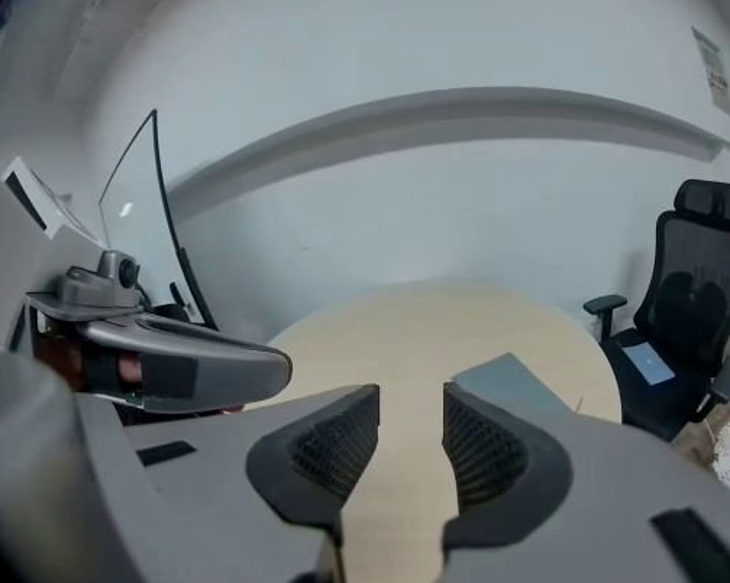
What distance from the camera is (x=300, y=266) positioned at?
44.01 inches

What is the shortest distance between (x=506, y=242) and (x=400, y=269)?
500 mm

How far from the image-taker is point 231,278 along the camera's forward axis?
4.180 feet

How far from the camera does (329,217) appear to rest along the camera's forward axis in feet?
3.200

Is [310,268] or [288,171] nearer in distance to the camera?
[288,171]

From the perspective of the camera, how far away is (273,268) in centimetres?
116.5

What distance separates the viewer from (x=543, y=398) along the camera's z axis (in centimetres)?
30.1

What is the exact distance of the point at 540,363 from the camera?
0.380 metres

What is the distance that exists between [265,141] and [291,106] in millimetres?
184

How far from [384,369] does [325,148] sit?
2.954ft

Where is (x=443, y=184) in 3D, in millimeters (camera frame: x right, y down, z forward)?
(314, -442, 795)

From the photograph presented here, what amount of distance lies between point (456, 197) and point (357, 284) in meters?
0.614

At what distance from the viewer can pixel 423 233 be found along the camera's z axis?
0.902 meters

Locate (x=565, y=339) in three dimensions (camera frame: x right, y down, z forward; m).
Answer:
(0.493, 0.132, 0.406)

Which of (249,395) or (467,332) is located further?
(467,332)

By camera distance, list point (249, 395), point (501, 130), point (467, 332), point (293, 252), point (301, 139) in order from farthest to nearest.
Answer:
point (293, 252) → point (301, 139) → point (501, 130) → point (467, 332) → point (249, 395)

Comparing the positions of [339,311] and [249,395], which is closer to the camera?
[249,395]

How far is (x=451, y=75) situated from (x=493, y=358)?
35.90 inches

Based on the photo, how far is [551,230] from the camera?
738 millimetres

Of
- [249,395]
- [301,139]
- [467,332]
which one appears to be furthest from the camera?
[301,139]

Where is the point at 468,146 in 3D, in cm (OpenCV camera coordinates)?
(39.9, -58.6, 70.5)

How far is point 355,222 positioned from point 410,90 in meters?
0.573

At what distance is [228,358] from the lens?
9.7cm
